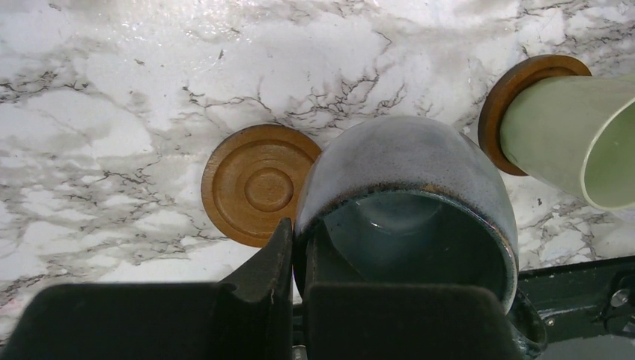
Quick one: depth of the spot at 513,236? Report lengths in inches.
4.3 inches.

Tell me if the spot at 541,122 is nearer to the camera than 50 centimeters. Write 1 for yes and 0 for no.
1

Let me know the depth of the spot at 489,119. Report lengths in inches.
11.0 inches.

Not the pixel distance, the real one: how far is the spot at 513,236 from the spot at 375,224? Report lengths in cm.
7.5 centimeters.

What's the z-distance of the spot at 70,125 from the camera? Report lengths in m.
0.232 meters.

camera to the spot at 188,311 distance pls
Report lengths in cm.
3.3 centimeters.

